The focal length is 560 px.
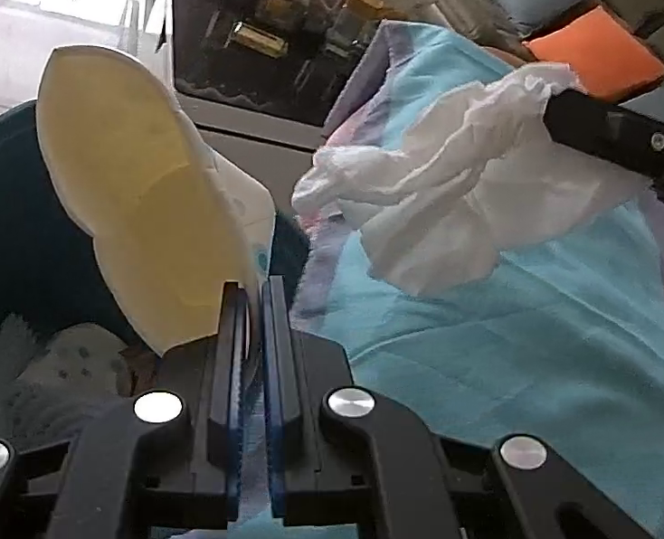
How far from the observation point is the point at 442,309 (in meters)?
0.223

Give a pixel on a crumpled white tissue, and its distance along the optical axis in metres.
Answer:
(460, 177), 0.176 metres

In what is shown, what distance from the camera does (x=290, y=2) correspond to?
0.941 meters

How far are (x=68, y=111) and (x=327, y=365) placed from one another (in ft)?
0.260

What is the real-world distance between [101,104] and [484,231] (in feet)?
0.423

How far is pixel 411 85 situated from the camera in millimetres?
373

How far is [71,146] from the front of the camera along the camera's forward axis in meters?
0.112

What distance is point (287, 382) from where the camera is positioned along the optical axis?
8.5cm

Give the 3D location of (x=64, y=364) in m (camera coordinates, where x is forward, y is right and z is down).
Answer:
(0.304, -0.156, 0.063)

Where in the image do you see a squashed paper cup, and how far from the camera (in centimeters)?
[143, 195], 11.5 centimeters

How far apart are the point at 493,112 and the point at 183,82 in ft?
2.216

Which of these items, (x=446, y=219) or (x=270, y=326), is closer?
(x=270, y=326)

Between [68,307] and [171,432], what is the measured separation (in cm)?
28.7

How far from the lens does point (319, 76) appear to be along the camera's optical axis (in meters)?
0.943

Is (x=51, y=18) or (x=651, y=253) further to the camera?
(x=51, y=18)

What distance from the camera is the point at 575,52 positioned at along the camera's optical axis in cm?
173.6

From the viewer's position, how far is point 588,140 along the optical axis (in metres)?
0.159

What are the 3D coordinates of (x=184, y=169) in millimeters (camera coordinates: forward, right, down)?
(115, -32, -21)

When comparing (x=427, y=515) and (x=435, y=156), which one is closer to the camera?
(x=427, y=515)
